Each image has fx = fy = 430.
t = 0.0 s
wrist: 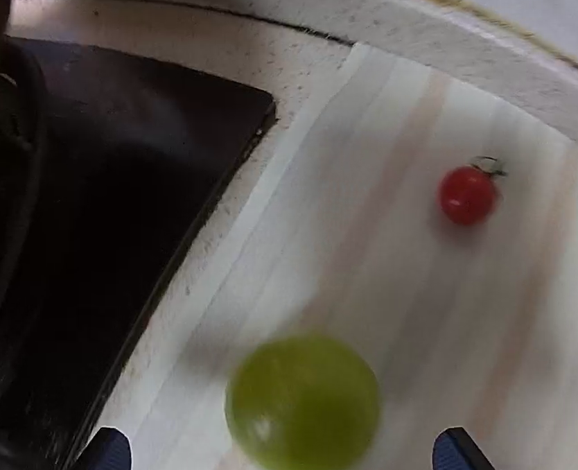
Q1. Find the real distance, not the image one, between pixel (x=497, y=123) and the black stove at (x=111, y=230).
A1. ~22.2 cm.

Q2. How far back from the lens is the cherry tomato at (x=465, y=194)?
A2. ~18.6 cm.

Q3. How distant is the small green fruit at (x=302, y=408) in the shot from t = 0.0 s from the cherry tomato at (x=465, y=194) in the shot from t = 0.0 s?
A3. ~12.2 cm.

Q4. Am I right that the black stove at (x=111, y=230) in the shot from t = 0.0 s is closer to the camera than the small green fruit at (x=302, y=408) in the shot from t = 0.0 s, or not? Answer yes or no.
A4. No.

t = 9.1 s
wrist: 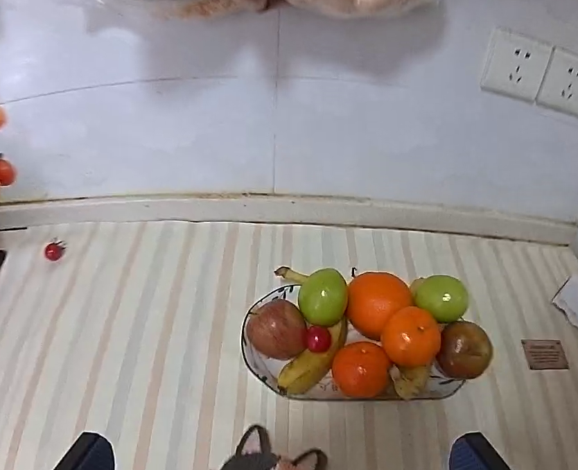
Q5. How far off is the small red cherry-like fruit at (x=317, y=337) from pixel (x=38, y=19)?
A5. ~52.5 cm.

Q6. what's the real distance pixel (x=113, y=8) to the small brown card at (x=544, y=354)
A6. ~71.6 cm.

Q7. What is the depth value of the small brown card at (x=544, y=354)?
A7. ~50.0 cm.

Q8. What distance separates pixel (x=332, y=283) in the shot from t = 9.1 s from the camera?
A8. ~45.2 cm.

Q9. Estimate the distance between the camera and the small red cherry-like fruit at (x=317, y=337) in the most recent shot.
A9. ~43.7 cm.

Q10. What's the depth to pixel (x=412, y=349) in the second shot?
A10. ~39.7 cm.

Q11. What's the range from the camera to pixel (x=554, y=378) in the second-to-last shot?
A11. ~17.2 cm.

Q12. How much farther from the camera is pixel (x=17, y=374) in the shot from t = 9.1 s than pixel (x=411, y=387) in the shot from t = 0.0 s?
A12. 26.3 cm.

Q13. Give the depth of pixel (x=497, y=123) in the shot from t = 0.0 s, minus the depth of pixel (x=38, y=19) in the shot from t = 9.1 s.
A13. -20.4 cm.

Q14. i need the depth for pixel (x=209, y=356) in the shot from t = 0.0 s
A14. ~18.3 cm.

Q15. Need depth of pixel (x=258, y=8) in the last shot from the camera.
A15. ~38.7 cm.

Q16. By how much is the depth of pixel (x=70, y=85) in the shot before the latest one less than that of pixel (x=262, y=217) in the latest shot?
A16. 41.1 cm.

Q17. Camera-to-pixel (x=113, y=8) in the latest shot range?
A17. ~43.3 cm.

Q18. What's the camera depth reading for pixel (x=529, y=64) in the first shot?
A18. ~19.9 cm.

